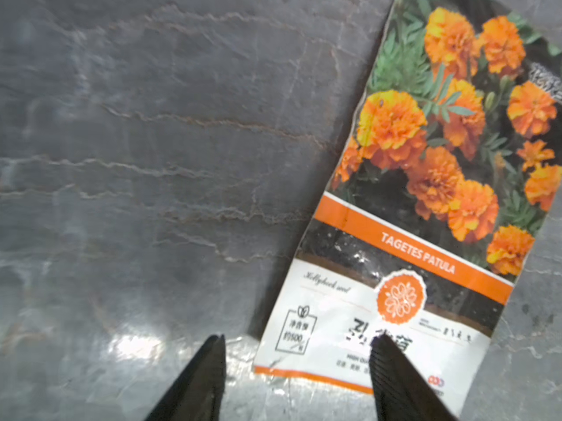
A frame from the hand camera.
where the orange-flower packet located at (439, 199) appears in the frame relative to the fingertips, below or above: Above.
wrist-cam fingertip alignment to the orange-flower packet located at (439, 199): Right 6.5 cm, up 1.9 cm.
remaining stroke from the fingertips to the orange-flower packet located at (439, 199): 5.4 cm.
